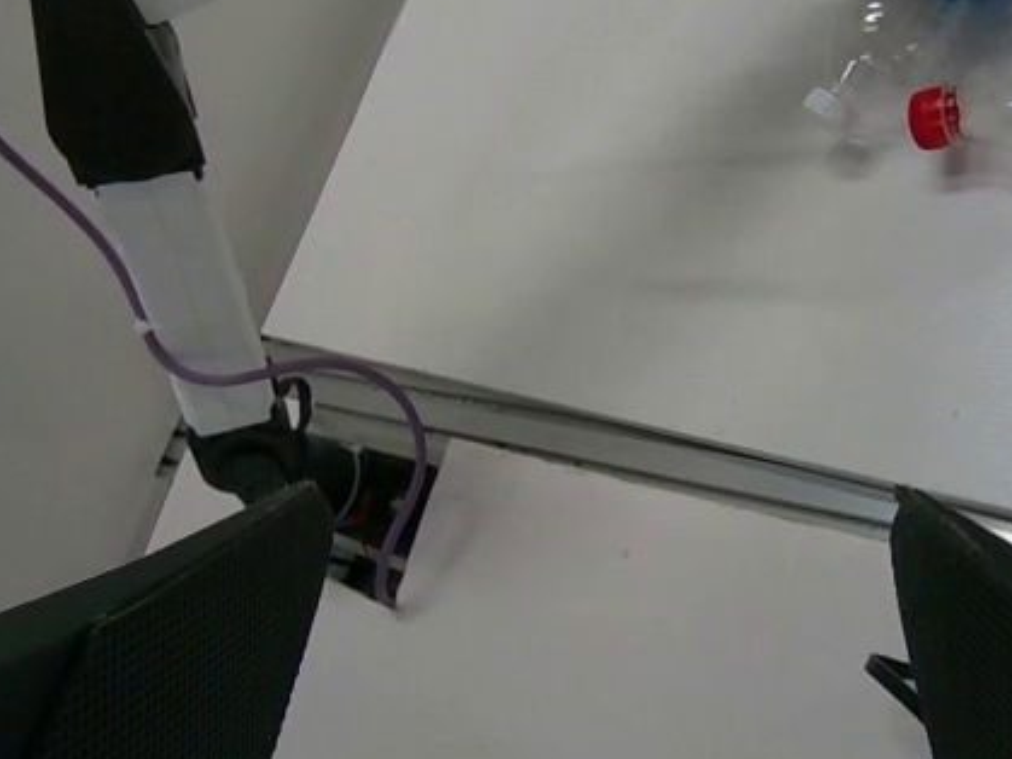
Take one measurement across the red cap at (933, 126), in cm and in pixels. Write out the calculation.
Real size ≈ 3.1 cm
Opposite edges: (933, 88), (933, 148)
Size in the image = 148 - 88 = 60 px
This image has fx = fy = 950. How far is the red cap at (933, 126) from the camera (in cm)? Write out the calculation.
Depth = focal length * real size / size in the image = 950 * 3.1 / 60 = 49.1 cm
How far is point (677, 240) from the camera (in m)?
0.629
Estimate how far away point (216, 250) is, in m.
0.536
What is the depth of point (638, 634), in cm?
53.5
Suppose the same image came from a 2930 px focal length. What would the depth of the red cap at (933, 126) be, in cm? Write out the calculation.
Depth = focal length * real size / size in the image = 2930 * 3.1 / 60 = 151.4 cm
